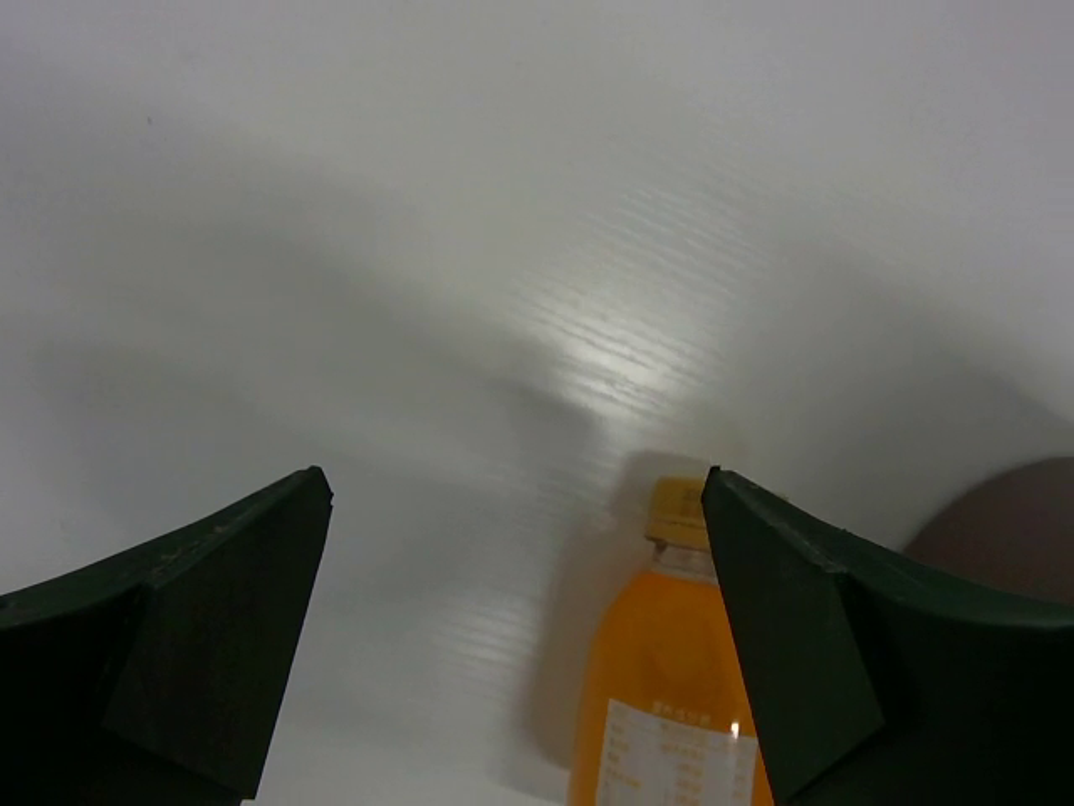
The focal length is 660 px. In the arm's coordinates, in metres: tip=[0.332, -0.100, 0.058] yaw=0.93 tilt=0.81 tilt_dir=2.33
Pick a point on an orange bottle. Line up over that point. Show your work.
Orange bottle: pixel (665, 734)
Going straight down, the gripper lands at: (490, 451)
Gap right in the image ≈ 0.039 m
Gap up in the image ≈ -0.068 m
Image right, in the arm's axes = (cos(yaw), sin(yaw)) = (cos(0.93), sin(0.93)) = (0.598, 0.802)
Image up, in the arm's axes = (-sin(yaw), cos(yaw)) = (-0.802, 0.598)
Move = gap right * image right + gap up * image up = 0.039 * (0.598, 0.802) + (-0.068) * (-0.802, 0.598) = (0.078, -0.009) m
Target = tip + move = (0.332, -0.100) + (0.078, -0.009) = (0.410, -0.109) m
Distance to move = sqrt(0.078^2 + (-0.009)^2) = 0.079 m
Lined up to begin with (within 0.02 m)? 0.079 >= 0.02, so no
